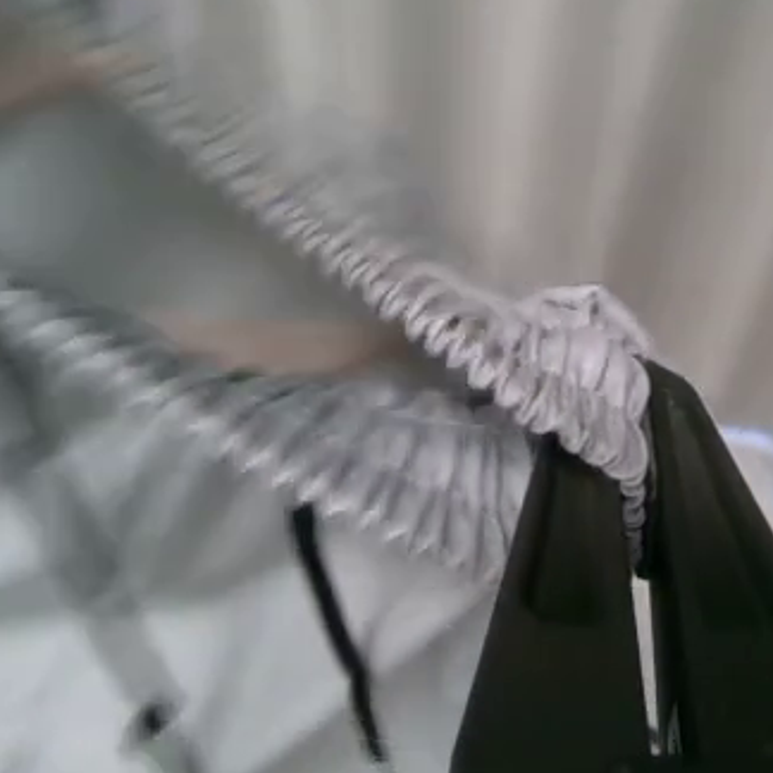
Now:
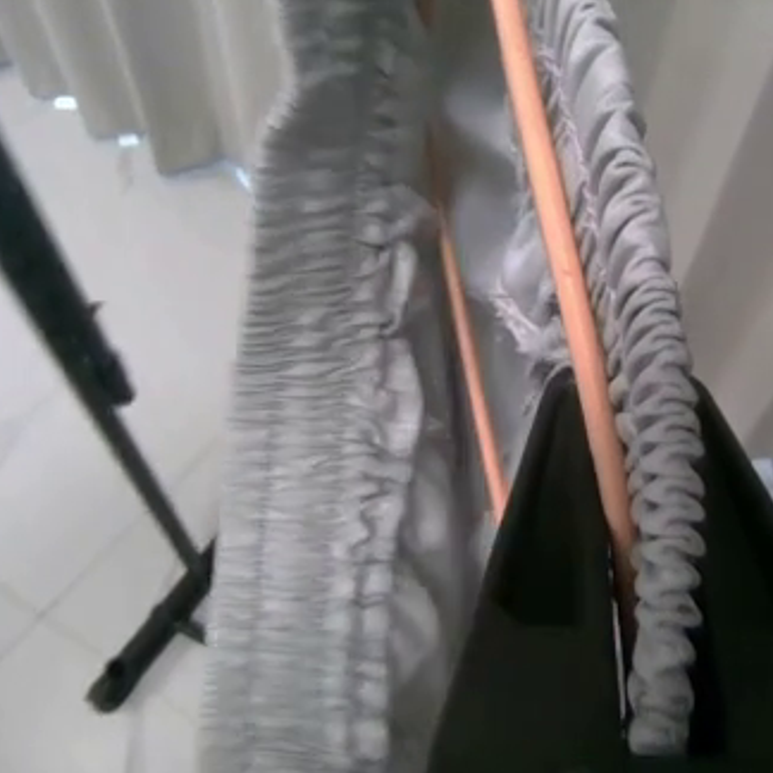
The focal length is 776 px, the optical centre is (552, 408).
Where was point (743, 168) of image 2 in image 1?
out of view
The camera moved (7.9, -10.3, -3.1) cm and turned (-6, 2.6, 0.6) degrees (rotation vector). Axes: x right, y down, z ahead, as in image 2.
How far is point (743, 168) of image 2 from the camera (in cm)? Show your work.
Match in image 1: out of view, so can't triangulate
Estimated depth ≈ 98.8 cm
